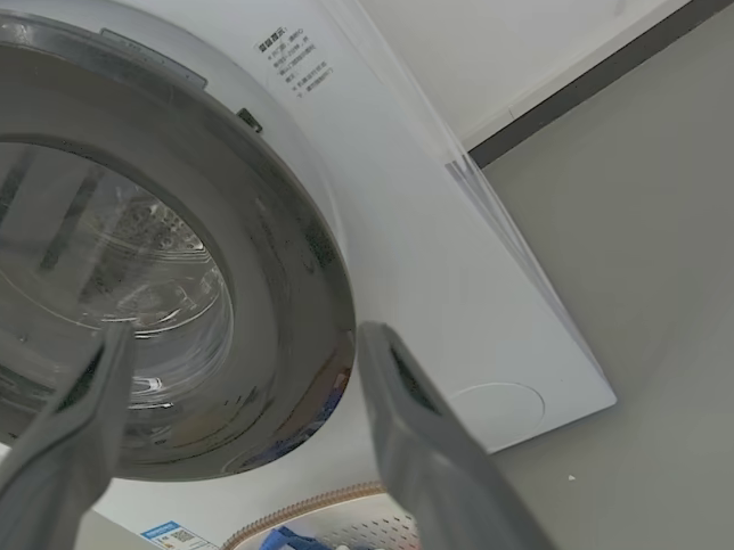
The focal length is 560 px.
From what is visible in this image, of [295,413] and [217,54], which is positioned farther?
[295,413]

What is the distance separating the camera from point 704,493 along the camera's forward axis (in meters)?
0.552

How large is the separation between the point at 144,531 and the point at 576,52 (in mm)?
992

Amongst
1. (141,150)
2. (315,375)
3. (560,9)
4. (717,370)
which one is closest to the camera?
(141,150)

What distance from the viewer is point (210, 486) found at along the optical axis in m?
0.659

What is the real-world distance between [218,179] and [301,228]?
0.197 feet

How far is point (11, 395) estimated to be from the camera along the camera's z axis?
20.36 inches

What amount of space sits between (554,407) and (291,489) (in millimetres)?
307

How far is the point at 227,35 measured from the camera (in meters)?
0.367

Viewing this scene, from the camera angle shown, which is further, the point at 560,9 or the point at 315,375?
the point at 560,9

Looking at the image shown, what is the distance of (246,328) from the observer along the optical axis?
0.438m

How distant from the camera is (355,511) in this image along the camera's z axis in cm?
57.9

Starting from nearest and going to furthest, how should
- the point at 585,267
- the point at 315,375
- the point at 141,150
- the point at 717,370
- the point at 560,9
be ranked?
the point at 141,150
the point at 315,375
the point at 717,370
the point at 585,267
the point at 560,9

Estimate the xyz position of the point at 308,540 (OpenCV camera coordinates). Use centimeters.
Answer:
(-6.1, 28.2, 58.4)

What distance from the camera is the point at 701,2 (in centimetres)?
98.5

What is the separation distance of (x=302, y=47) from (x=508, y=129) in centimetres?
75.5

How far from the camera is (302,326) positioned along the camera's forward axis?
41.6 cm

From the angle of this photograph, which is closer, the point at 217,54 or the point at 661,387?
the point at 217,54

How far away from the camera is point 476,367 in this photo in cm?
57.1

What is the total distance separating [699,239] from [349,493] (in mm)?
502

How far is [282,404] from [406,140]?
0.233m

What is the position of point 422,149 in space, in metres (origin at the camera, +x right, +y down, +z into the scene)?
(0.037, -0.090, 0.432)

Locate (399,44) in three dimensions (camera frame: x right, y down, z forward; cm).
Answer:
(4.7, -37.5, 97.2)
